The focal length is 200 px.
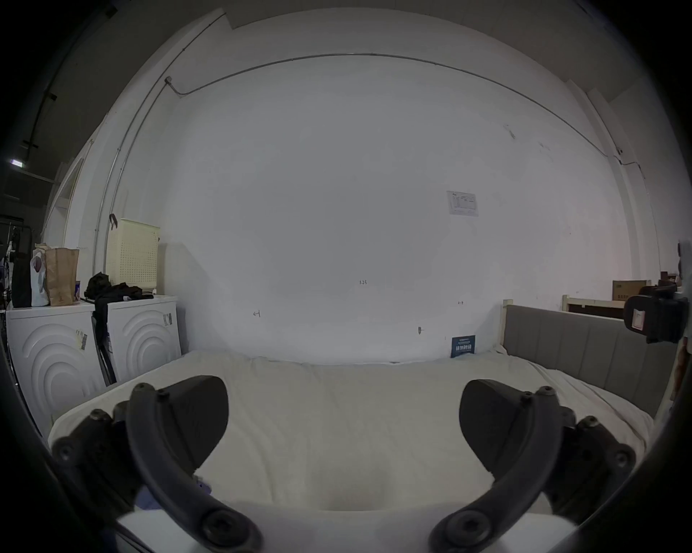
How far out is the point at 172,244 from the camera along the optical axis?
1219 mm

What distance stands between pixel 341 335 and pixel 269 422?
2.252ft

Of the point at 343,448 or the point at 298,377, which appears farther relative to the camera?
the point at 298,377

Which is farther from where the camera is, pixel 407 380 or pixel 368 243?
pixel 368 243

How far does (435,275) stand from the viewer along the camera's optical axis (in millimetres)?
1149

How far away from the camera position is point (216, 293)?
1.19 metres

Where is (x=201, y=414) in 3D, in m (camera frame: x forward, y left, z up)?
(0.055, 0.057, -0.054)

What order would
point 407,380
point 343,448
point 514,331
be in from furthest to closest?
point 514,331 > point 407,380 > point 343,448

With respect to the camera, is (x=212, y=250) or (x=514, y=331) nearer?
(x=514, y=331)

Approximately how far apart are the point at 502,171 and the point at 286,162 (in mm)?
1597

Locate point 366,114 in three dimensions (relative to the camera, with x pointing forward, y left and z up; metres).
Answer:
(1.175, -0.148, 1.184)

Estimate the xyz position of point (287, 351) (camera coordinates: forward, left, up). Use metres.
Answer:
(1.162, 0.358, -0.446)

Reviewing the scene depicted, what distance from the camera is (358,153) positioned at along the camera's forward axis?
1174mm

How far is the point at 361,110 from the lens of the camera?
117.6cm

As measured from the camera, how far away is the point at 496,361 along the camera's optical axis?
0.88 m

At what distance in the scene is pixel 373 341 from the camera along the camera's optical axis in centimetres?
114.7

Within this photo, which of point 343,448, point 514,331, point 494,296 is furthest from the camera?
point 494,296

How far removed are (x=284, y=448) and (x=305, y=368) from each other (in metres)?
0.59

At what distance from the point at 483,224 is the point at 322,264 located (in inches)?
42.72

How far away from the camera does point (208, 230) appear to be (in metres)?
1.20

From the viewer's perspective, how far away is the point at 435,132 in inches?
45.67

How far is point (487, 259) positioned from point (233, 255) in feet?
5.41

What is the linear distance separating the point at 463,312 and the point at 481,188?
873 millimetres
